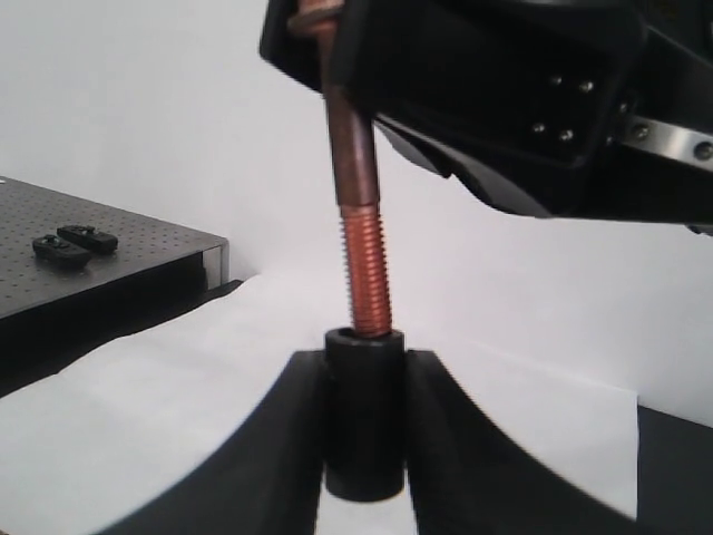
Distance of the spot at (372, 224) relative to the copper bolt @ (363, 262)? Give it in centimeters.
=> I'd say 0.8 centimeters.
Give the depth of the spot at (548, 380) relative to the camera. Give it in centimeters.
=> About 68.8 centimeters from the camera.
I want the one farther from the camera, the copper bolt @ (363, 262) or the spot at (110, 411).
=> That's the spot at (110, 411).
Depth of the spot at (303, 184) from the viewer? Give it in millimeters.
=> 818 millimeters or so.
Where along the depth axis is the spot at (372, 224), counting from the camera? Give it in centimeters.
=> Approximately 11.0 centimeters.
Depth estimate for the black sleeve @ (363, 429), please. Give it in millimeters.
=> About 108 millimeters.
